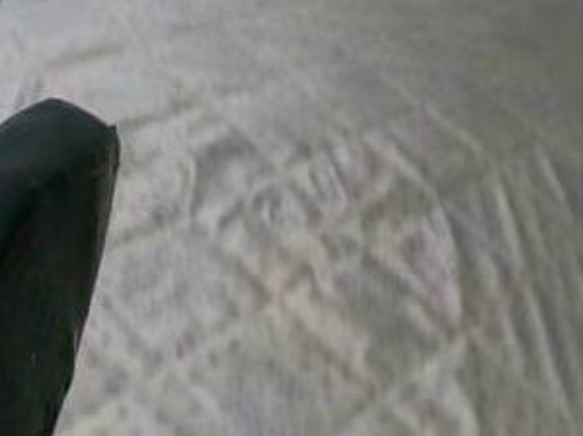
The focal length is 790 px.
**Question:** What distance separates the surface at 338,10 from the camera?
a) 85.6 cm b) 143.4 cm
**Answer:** a

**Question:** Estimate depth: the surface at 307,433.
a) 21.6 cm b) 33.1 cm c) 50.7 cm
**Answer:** c

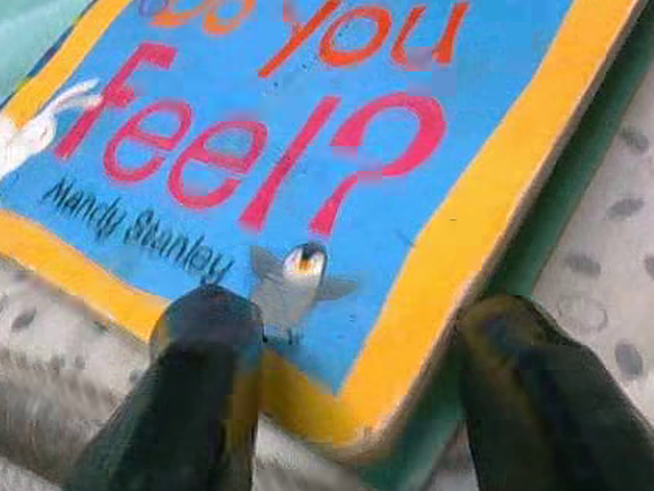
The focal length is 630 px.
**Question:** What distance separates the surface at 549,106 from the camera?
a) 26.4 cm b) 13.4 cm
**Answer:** b

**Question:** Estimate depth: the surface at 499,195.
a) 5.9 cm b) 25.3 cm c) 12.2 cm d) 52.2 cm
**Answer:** c

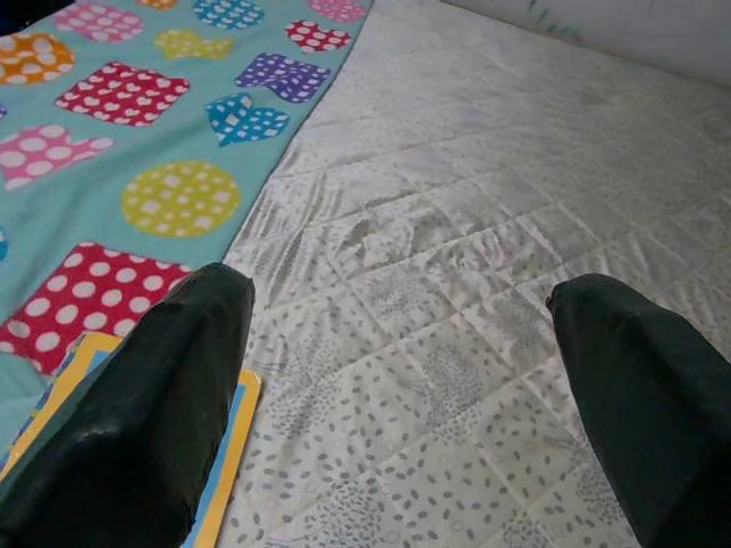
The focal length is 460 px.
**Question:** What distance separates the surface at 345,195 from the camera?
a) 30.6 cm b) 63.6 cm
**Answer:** b

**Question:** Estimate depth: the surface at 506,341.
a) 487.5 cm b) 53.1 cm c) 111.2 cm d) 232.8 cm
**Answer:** b

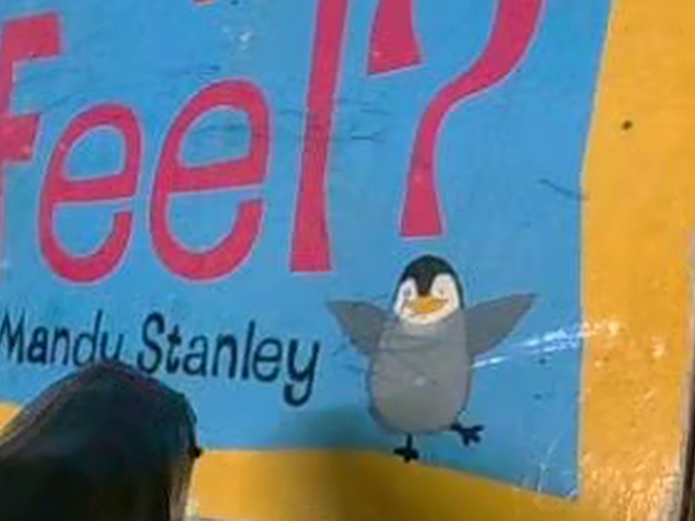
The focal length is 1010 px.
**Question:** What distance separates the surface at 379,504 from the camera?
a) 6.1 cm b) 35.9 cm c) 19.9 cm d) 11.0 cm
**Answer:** d

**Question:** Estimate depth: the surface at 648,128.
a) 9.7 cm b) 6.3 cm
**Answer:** a

